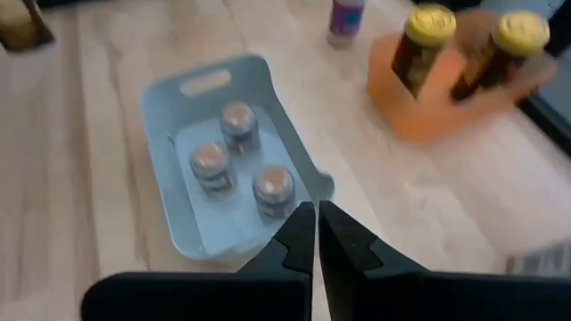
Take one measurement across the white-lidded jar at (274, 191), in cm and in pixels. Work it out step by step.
True size ≈ 3.7 cm
Edges: (253, 191), (294, 191)
Size in the image = 294 − 253 = 41 px
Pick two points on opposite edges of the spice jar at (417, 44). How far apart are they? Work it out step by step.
True size ≈ 4.2 cm
Edges: (403, 35), (436, 55)
Size in the image = √((436 − 403)² + (55 − 35)²) = 39 px
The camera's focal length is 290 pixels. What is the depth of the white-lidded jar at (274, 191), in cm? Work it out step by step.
Distance = focal length × true size / size in the image = 290 × 3.7 / 41 = 26.2 cm
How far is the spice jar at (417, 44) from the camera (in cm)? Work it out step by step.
Distance = focal length × true size / size in the image = 290 × 4.2 / 39 = 31.2 cm
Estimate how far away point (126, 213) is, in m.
0.31
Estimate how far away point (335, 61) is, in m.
0.42
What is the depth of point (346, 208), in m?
0.31
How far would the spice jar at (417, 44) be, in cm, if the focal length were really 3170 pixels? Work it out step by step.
Distance = focal length × true size / size in the image = 3170 × 4.2 / 39 = 341.4 cm
